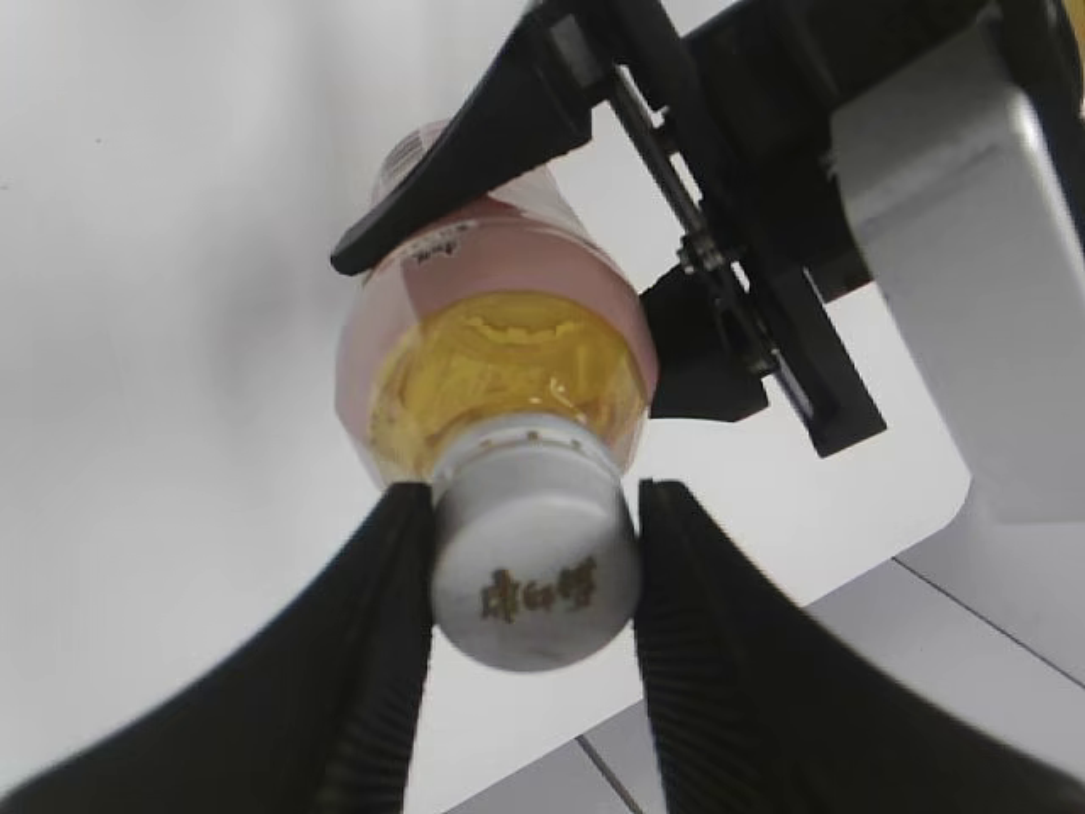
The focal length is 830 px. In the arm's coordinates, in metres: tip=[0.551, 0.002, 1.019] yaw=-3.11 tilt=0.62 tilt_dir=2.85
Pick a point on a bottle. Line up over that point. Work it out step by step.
Bottle: pixel (509, 340)
Spot straight below the gripper: (120, 113)
Error right in the picture ≈ 0.012 m
Error up in the picture ≈ 0.020 m (measured parallel to the ground, though from here the point appears below the landing spot)
Picture right, in the arm's axes = (cos(yaw), sin(yaw)) = (cos(-3.11), sin(-3.11)) = (-1.000, -0.032)
Picture up, in the arm's axes = (-sin(yaw), cos(yaw)) = (0.032, -1.000)
Move = error right · picture right + error up · picture up = 0.012 · (-1.000, -0.032) + 0.020 · (0.032, -1.000) = (-0.011, -0.020) m
Goal = tip + move = (0.551, 0.002) + (-0.011, -0.020) = (0.540, -0.018) m
Length of the move = √((-0.011)² + (-0.020)²) = 0.023 m
Lined up to begin with (within 0.02 m)? 0.023 ≥ 0.02, so no
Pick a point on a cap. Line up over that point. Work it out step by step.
Cap: pixel (536, 577)
Spot straight below the gripper: (120, 113)
Error right in the picture ≈ -0.009 m (measured parallel to the ground, though from here the point appears right of the landing spot)
Error up in the picture ≈ 0.011 m (measured parallel to the ground, though from here the point appears below the landing spot)
Picture right, in the arm's axes = (cos(yaw), sin(yaw)) = (cos(-3.11), sin(-3.11)) = (-1.000, -0.032)
Picture up, in the arm's axes = (-sin(yaw), cos(yaw)) = (0.032, -1.000)
Move = error right · picture right + error up · picture up = -0.009 · (-1.000, -0.032) + 0.011 · (0.032, -1.000) = (0.009, -0.011) m
Goal = tip + move = (0.551, 0.002) + (0.009, -0.011) = (0.560, -0.009) m
Length of the move = √(0.009² + (-0.011)²) = 0.014 m
Lined up to begin with (within 0.02 m)? 0.014 < 0.02, so yes
